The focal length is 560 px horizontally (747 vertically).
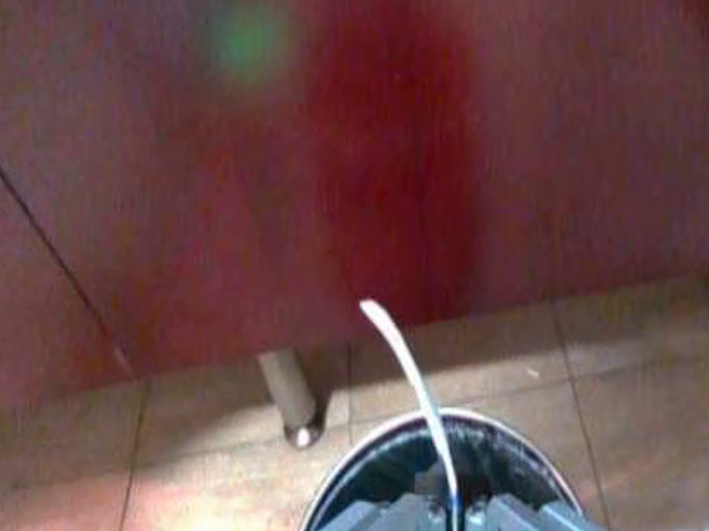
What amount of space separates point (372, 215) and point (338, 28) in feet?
0.451

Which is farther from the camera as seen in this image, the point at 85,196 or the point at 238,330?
the point at 238,330

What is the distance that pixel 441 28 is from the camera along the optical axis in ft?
1.320

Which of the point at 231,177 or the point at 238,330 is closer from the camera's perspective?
the point at 231,177

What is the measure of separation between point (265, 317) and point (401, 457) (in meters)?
0.191

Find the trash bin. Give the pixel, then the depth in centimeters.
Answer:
(381, 471), 45.6 centimeters

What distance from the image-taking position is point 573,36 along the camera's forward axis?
1.332 ft

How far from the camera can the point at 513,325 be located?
0.801m

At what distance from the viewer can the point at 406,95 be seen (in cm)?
43.2

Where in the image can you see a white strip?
(422, 394)

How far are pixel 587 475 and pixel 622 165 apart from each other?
0.331m

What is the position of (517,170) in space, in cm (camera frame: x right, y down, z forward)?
(14.3, -6.2, 47.7)

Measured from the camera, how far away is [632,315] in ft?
2.502

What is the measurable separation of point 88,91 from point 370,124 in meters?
0.203

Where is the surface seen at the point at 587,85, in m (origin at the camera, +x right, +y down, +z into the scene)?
(0.185, -0.107, 0.429)

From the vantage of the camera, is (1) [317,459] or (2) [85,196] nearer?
(2) [85,196]

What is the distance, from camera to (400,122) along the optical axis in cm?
44.7

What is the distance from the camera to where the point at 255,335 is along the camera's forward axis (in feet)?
1.930

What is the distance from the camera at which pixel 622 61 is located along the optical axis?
417 mm
